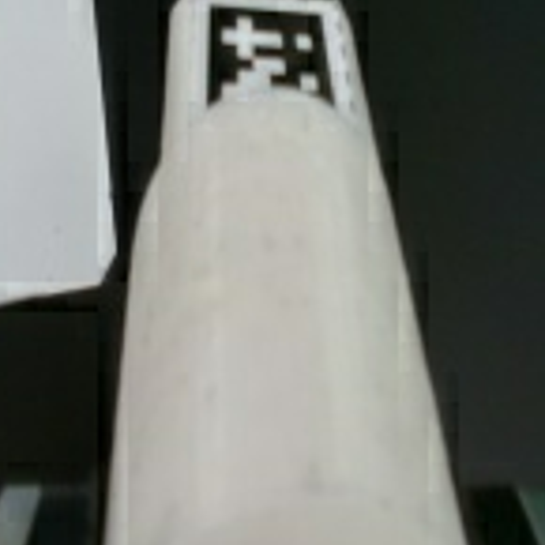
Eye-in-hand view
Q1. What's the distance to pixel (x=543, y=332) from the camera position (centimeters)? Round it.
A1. About 19 centimeters.

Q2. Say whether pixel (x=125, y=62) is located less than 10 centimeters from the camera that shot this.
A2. no

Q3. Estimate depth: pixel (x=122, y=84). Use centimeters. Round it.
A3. Close to 21 centimeters.

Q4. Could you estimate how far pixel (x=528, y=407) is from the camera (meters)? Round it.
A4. About 0.18 meters from the camera.

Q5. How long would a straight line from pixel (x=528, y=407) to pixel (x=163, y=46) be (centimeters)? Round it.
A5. Roughly 14 centimeters in a straight line.

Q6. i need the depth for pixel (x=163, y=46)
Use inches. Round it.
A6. The camera is 9 inches from pixel (x=163, y=46).

